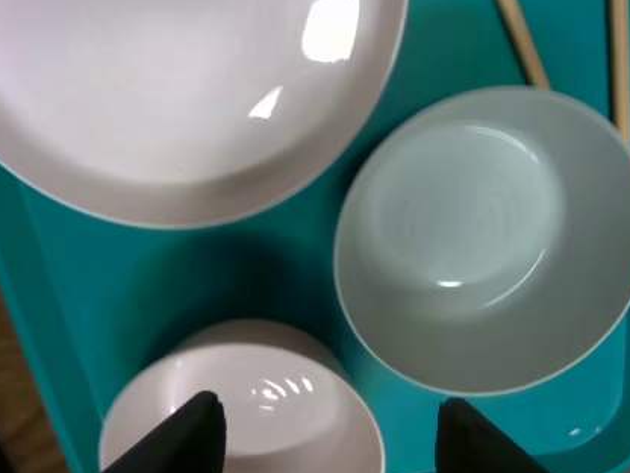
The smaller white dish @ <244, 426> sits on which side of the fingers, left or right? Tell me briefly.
left
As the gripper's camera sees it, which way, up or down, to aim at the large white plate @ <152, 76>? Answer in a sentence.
It has to go up to point at the large white plate @ <152, 76>.
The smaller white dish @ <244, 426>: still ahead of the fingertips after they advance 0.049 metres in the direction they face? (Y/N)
Y
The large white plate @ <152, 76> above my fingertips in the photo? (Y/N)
Y.
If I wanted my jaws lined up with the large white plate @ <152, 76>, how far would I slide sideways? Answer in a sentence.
It's 0.074 metres to the left.
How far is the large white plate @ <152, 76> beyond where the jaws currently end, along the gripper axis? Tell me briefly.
0.141 metres forward.
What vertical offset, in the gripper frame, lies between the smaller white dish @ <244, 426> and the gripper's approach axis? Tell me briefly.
Roughly 0.121 metres down.
